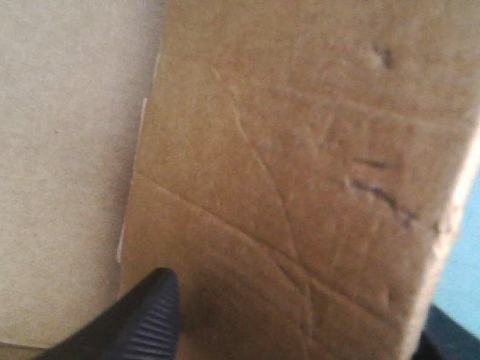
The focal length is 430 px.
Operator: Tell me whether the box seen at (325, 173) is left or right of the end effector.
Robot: right
